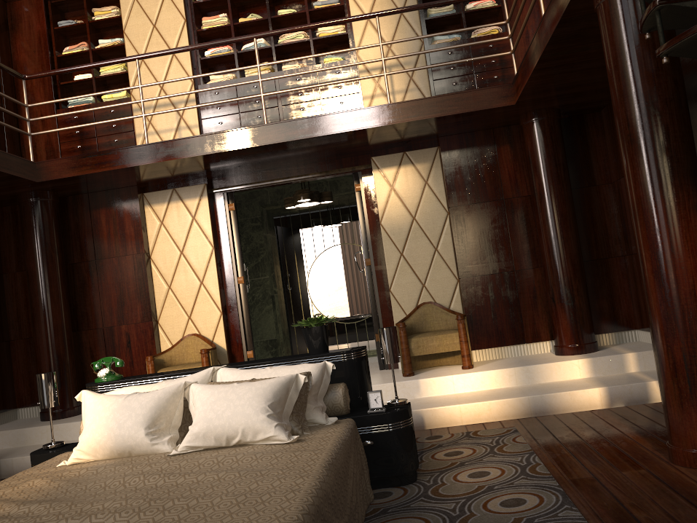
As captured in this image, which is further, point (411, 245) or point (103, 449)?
point (411, 245)

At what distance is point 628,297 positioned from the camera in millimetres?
5295

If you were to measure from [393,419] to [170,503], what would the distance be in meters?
1.39

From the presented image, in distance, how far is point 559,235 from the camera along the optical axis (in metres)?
5.00

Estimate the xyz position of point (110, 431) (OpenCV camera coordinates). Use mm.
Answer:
(-1001, 715, 2713)

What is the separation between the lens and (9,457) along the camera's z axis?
4652 mm

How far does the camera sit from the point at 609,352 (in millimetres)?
4811

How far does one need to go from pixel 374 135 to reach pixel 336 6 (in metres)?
1.55

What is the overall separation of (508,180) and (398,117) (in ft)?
3.86

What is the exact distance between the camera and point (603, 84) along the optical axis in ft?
15.2

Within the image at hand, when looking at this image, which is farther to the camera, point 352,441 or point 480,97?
point 480,97

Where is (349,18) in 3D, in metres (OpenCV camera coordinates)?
(0.01, -1.88, 5.01)

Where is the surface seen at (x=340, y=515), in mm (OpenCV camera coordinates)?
(-27, 861, 2191)

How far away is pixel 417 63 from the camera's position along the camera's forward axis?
223 inches

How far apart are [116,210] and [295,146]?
5.94ft

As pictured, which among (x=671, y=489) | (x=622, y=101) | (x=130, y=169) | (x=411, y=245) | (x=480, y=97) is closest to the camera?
(x=671, y=489)

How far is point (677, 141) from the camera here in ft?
9.29

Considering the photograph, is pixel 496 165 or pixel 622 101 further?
pixel 496 165

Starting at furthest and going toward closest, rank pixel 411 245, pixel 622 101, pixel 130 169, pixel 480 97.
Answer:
pixel 411 245, pixel 130 169, pixel 480 97, pixel 622 101

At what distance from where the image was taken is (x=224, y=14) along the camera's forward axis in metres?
6.03

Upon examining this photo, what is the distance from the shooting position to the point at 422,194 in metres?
5.61

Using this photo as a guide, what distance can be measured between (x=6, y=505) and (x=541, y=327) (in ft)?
13.8

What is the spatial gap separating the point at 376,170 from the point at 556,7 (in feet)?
8.12
